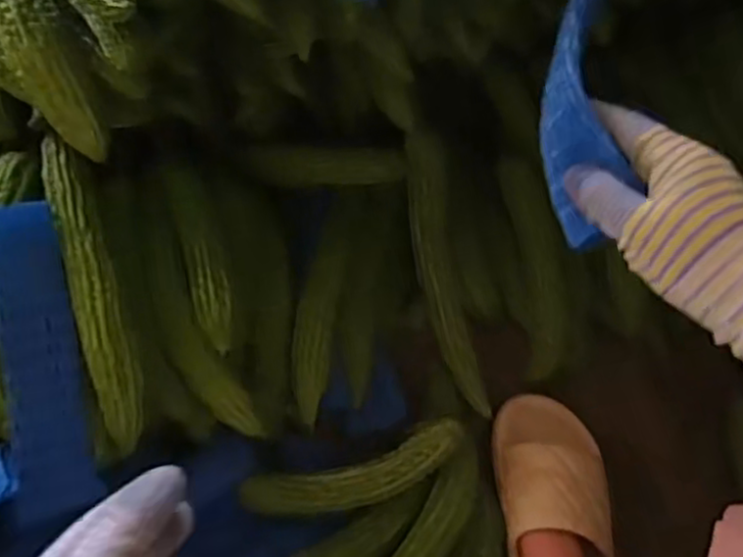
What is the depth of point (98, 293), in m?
0.546
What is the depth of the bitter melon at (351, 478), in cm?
61.2
